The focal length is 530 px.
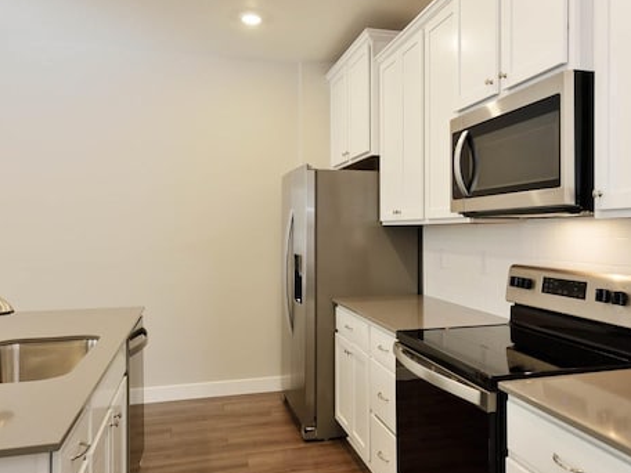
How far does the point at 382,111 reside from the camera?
320cm

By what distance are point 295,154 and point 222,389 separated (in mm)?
1977

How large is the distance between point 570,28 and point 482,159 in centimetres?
59

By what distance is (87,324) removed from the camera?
2.59 metres

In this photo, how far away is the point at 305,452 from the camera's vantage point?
10.3 feet

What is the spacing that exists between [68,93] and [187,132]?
867mm

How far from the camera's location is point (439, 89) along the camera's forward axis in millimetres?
2522

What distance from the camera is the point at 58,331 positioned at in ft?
7.98

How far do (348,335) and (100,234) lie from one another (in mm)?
2160

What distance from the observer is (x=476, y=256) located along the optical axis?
8.99 ft

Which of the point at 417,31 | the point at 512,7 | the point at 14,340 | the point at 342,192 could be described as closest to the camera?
the point at 512,7

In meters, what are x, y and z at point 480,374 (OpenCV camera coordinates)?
(0.49, 0.40, 1.52)

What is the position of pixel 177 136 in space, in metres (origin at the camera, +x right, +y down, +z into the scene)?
(-1.06, -0.78, 4.19)

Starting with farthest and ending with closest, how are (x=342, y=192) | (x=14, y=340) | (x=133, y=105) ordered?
(x=133, y=105), (x=342, y=192), (x=14, y=340)

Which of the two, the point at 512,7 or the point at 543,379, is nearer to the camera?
the point at 543,379

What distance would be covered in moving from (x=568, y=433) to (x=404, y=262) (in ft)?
7.29

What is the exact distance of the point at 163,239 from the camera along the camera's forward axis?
13.7 feet

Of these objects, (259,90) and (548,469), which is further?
(259,90)

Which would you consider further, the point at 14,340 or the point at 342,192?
the point at 342,192

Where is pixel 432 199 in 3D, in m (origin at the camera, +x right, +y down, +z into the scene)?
(0.59, -0.18, 2.62)

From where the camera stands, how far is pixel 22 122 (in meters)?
3.97

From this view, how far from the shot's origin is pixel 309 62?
436 centimetres

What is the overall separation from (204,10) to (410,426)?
273cm
